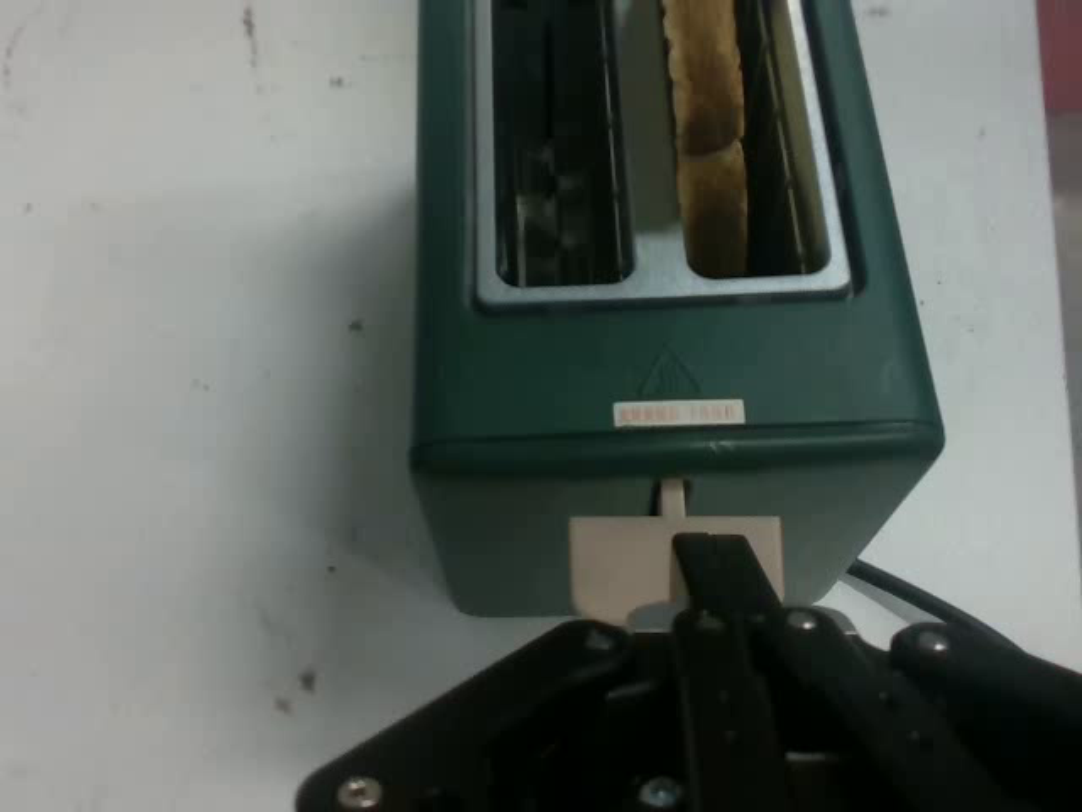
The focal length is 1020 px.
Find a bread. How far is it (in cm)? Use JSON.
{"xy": [709, 119], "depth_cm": 23.5}
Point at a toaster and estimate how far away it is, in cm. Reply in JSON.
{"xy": [677, 362], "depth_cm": 24.2}
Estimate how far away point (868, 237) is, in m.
0.26
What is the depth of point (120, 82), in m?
0.50
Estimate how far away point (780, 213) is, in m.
0.29
